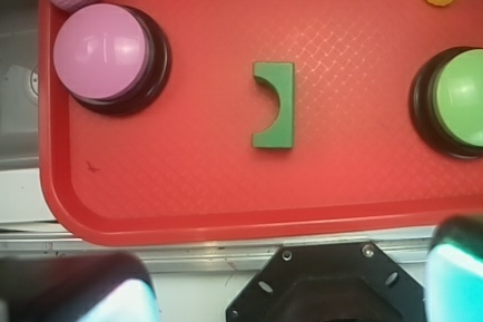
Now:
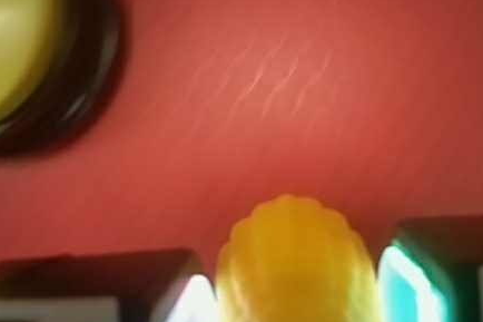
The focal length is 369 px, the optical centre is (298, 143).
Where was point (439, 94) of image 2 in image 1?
out of view
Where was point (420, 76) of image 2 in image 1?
out of view
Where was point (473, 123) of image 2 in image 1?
out of view
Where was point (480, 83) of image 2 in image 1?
out of view
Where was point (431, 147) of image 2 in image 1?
out of view
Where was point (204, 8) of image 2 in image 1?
out of view
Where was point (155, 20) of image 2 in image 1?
out of view
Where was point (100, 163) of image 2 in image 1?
out of view
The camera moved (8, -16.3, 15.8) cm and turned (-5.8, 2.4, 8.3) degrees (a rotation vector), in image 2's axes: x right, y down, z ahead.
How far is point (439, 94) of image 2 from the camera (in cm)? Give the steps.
Match in image 1: out of view, so can't triangulate
Estimated depth ≈ 13.5 cm
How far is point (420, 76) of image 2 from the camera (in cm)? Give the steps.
Match in image 1: out of view, so can't triangulate
Estimated depth ≈ 13.5 cm
